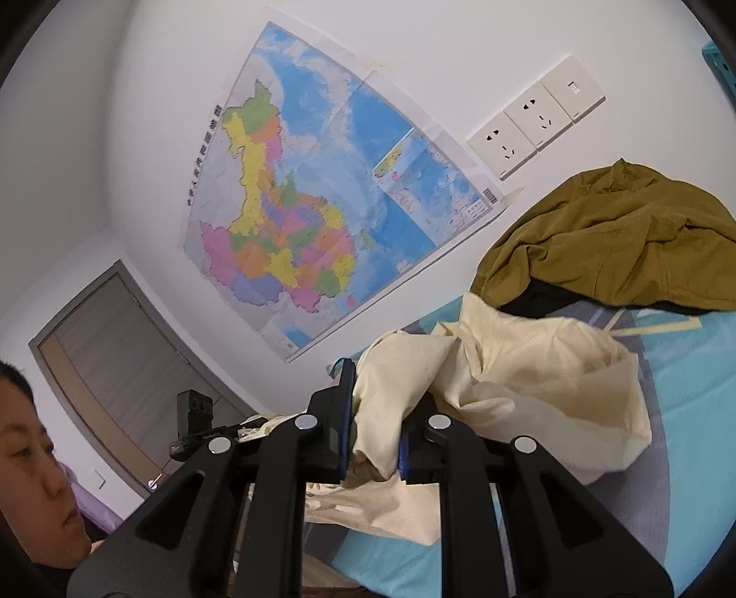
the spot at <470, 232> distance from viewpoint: 486 millimeters
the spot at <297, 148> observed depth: 521 millimeters
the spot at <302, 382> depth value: 1098 millimeters
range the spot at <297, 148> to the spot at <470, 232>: 388 millimeters
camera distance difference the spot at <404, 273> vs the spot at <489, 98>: 258 millimeters
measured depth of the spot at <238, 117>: 514 millimeters
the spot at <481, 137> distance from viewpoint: 387 millimeters
